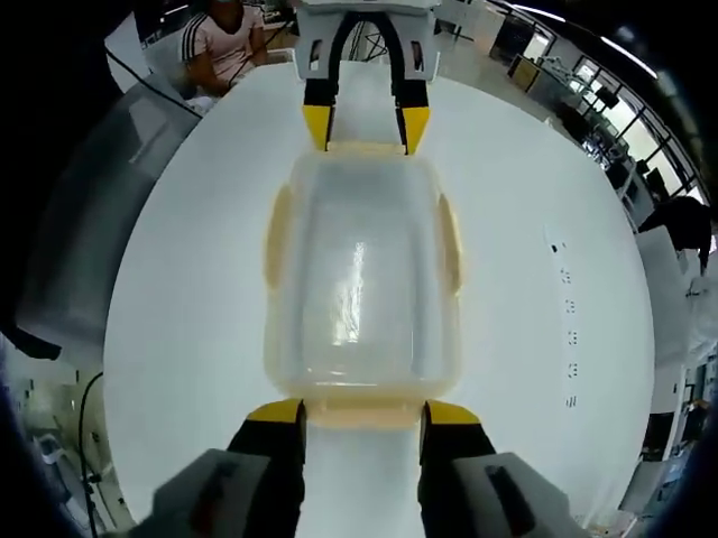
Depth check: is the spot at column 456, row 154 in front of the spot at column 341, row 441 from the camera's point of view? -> Nope.
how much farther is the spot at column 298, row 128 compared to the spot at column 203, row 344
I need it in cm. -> 9.0cm.
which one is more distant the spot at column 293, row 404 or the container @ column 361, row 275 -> The container @ column 361, row 275.
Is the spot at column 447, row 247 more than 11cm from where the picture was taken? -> Yep.
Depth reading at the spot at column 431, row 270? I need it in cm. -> 21.7cm.
